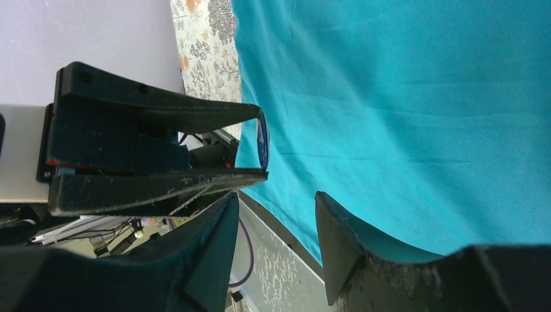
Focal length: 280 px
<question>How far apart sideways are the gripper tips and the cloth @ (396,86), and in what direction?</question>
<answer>Right 0.095 meters.</answer>
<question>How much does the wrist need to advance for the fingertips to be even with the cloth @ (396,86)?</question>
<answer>0.105 meters.</answer>
